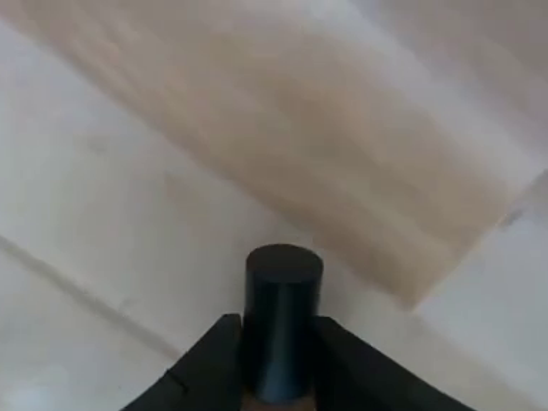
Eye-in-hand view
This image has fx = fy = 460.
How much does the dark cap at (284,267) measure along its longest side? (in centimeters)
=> About 3.3 cm.
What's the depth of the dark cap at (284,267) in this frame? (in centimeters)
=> It's roughly 9.1 cm from the lens.
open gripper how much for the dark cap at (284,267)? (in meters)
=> Around 0.013 m across.
